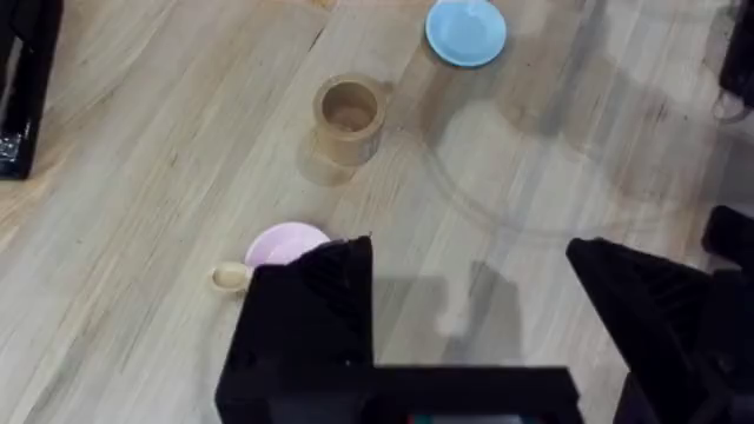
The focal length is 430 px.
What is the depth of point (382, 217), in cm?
38.0
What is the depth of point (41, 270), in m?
0.35
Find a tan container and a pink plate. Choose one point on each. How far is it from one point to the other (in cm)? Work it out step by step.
Tan container: pixel (349, 99), depth: about 36.1 cm
Pink plate: pixel (289, 239), depth: about 36.2 cm
Difference across the image: about 12.8 cm
Depth difference = 36.2 - 36.1 = 0.1 cm
Straight-line distance = sqrt(difference across the image^2 + depth difference^2) = sqrt(12.8^2 + 0.1^2) = 12.8 cm
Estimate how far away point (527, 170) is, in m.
0.40
